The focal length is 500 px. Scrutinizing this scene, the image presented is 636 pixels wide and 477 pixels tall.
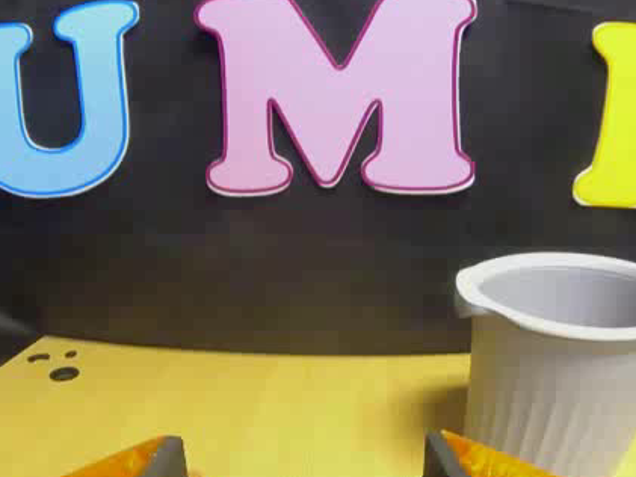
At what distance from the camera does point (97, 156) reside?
64.1 centimetres

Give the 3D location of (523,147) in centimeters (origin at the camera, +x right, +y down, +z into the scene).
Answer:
(29.0, -14.5, 62.8)

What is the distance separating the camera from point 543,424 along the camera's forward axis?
358 mm

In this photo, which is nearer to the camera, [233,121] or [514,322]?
[514,322]

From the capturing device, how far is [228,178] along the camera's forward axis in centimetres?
66.3

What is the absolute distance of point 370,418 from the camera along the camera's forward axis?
0.608 m

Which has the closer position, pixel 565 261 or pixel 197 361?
pixel 565 261

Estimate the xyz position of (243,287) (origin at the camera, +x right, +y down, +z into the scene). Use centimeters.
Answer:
(-11.3, 8.5, 72.9)

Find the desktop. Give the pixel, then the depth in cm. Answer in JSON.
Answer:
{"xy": [318, 418], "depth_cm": 60.9}

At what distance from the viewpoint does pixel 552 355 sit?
340mm

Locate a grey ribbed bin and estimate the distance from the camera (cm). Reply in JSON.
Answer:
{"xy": [574, 366], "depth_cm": 33.0}

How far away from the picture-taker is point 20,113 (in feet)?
2.013

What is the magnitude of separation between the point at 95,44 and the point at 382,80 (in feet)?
1.352

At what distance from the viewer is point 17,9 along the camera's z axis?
56.2 centimetres

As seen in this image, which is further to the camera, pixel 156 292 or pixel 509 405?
pixel 156 292

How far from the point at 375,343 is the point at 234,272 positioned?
264 mm

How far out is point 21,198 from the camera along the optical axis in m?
0.670

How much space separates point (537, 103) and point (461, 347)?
463 millimetres

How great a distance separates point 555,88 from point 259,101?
0.418 metres
